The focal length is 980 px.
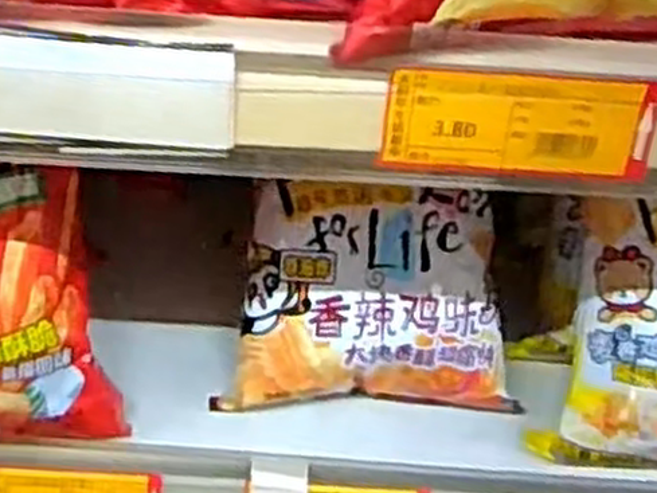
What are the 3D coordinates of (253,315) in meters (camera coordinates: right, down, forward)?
(-0.041, 0.037, 0.528)

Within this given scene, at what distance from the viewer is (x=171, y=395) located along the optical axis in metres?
0.549

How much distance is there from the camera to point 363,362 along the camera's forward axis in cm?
51.8

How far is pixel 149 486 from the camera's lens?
1.679 ft

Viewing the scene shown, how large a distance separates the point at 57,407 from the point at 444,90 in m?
0.258

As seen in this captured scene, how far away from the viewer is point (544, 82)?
36.1 centimetres

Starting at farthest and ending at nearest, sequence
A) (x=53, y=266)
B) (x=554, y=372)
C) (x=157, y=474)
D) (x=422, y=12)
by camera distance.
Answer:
(x=554, y=372), (x=157, y=474), (x=53, y=266), (x=422, y=12)

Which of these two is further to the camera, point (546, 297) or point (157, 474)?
point (546, 297)

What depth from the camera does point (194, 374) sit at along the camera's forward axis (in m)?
0.563

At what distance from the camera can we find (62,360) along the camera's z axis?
47.8 centimetres

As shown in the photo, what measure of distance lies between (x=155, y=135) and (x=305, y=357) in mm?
192

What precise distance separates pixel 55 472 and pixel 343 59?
282 millimetres

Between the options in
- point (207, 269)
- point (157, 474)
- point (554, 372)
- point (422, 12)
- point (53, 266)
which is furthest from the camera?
point (207, 269)

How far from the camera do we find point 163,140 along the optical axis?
1.193 ft

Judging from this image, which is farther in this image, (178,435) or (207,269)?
(207,269)

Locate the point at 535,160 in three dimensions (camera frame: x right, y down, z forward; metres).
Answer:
(0.077, -0.032, 0.372)

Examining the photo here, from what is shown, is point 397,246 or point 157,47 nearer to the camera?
point 157,47

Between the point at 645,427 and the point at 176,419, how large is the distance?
0.248 metres

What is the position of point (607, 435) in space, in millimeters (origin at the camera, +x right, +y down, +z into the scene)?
(144, 98, 511)

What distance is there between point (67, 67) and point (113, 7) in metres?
0.029

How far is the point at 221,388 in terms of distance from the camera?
0.558m

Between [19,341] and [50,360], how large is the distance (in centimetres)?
2.0

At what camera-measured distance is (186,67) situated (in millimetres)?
350
